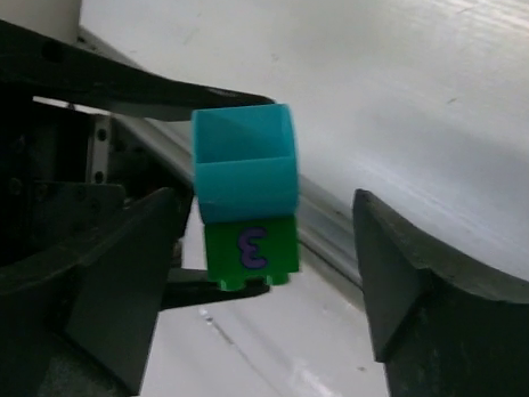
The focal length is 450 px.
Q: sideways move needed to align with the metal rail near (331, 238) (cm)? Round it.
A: That's 5cm right.
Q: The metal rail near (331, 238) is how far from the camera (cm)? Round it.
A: Depth: 38cm.
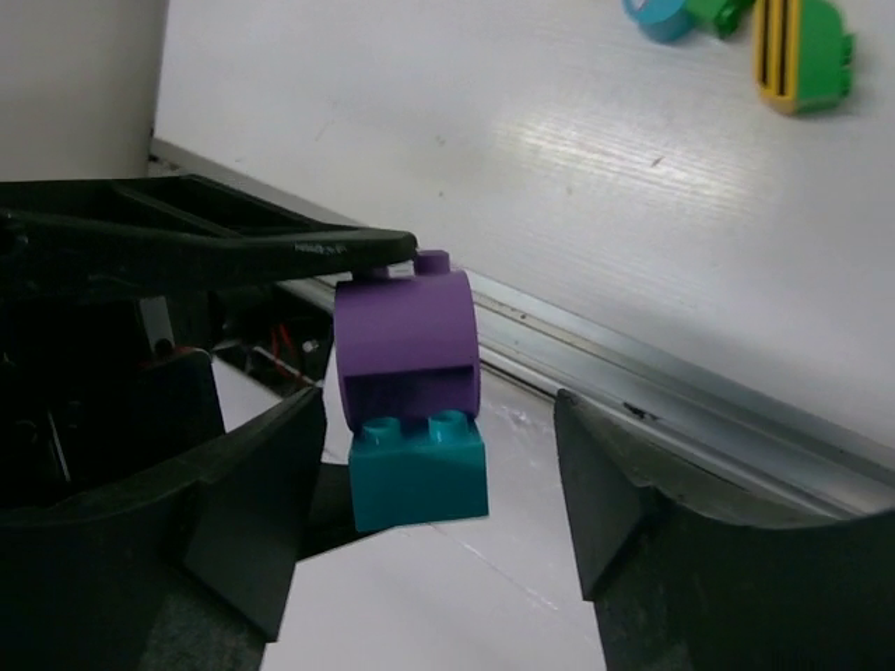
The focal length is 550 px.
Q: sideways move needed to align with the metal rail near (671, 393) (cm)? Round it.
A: That's 14cm right.
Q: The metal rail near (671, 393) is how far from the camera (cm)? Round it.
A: Depth: 35cm.
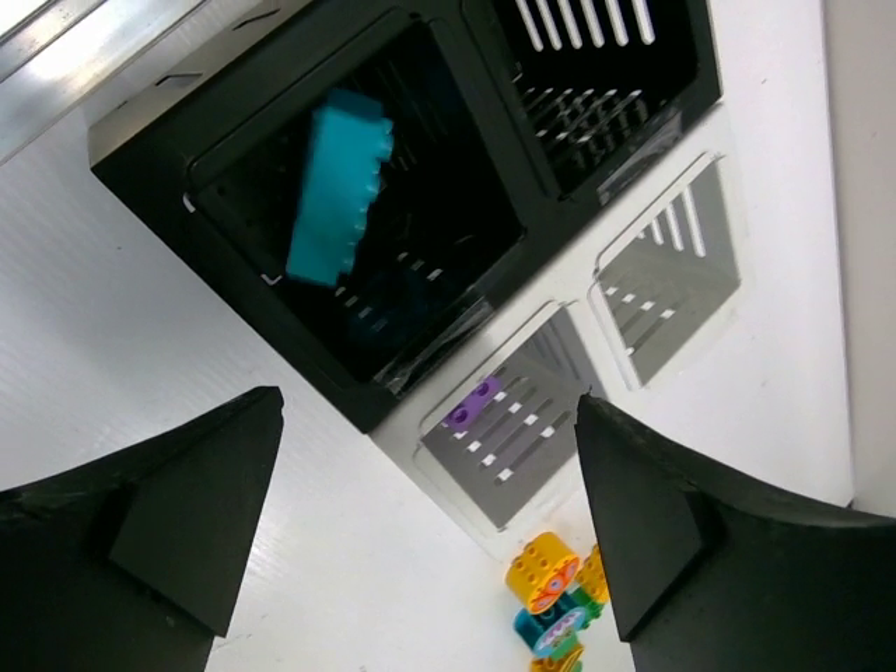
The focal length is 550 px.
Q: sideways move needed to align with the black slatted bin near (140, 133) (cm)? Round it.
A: That's 6cm left.
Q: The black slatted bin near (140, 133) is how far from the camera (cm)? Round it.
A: Depth: 12cm.
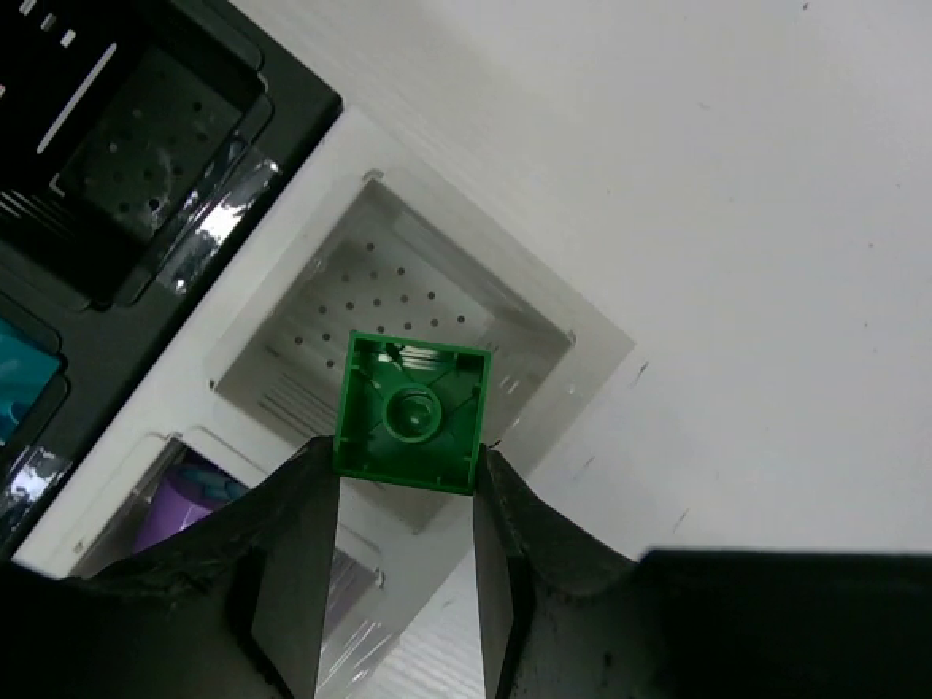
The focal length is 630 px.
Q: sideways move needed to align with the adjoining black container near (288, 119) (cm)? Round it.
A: That's 3cm left.
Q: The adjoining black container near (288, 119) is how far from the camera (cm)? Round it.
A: Depth: 16cm.
